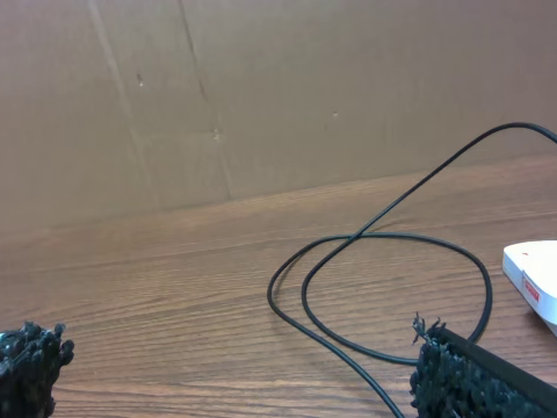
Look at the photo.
Query: Seen from the camera, which is farther off, the surface at (234, 110) or the surface at (498, 202)?
Result: the surface at (234, 110)
Query: Between the surface at (117, 60) and the surface at (106, 312), which is at greater depth?
Result: the surface at (117, 60)
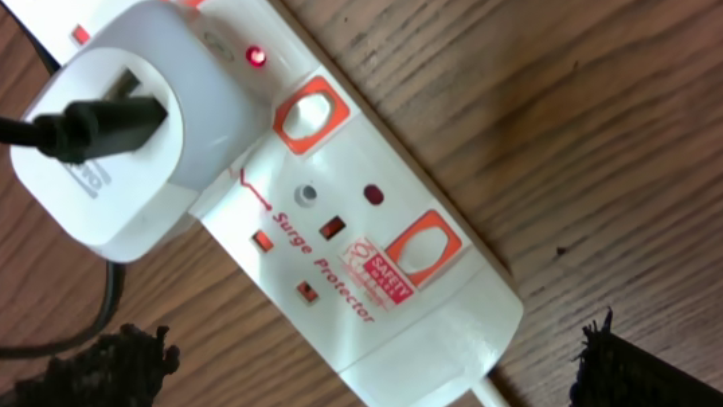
Query: Seen from the camera, which is farther off, the blocky white adapter at (221, 94) or the small red lamp at (256, 57)?
Result: the small red lamp
